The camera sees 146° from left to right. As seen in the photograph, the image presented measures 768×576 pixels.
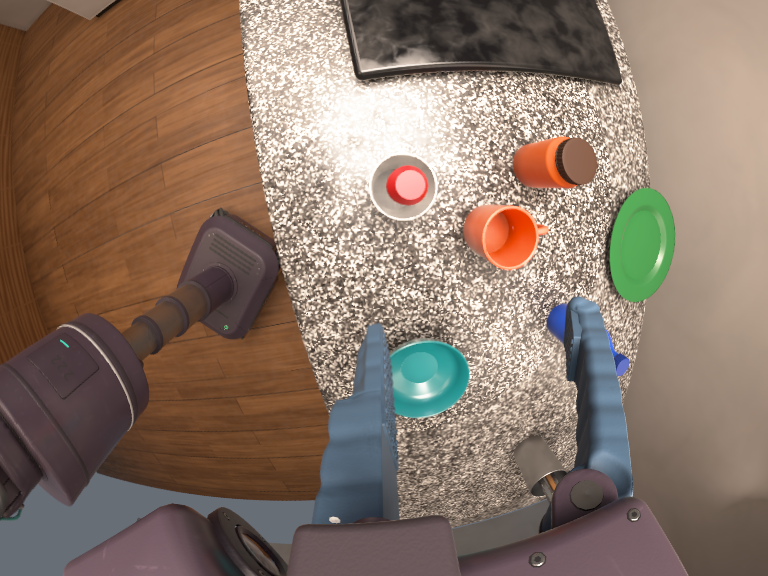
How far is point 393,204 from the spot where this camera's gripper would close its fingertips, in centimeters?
30.2

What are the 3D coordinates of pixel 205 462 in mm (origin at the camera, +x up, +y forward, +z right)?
(-1358, 1791, -1389)

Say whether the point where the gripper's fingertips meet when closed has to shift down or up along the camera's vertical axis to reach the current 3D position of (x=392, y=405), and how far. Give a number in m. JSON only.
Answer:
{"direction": "down", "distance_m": 0.024}

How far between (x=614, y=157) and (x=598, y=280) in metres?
0.26

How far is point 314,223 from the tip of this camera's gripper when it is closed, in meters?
0.32

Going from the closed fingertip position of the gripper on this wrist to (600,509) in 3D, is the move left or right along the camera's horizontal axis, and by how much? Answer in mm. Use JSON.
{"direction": "right", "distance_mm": 54}

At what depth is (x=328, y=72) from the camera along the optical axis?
1.273ft

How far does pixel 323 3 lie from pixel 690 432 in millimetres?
1524

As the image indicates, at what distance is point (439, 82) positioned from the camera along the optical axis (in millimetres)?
402

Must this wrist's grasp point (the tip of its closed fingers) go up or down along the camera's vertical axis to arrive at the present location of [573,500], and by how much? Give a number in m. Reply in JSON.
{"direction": "down", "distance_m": 0.024}

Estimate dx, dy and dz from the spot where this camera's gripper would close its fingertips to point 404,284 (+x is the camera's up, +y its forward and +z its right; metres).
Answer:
(0.044, 0.300, 0.031)

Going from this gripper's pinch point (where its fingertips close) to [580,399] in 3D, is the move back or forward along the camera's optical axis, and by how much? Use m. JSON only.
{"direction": "back", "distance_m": 0.083}

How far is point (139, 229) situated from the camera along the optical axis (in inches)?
49.81

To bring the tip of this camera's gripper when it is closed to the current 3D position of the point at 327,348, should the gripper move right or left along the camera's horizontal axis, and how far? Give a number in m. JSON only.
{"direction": "left", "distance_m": 0.104}

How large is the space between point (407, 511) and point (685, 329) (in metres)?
1.05

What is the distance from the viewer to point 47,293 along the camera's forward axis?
1.30 meters

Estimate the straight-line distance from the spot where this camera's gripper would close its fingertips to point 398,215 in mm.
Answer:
206

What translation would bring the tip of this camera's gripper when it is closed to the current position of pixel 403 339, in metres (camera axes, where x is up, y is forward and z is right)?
(-0.053, 0.331, 0.032)

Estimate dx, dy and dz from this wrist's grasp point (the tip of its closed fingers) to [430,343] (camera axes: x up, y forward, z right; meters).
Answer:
(-0.058, 0.316, 0.078)

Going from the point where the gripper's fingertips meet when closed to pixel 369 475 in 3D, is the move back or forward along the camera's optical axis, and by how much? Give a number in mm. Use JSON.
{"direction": "back", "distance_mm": 115}
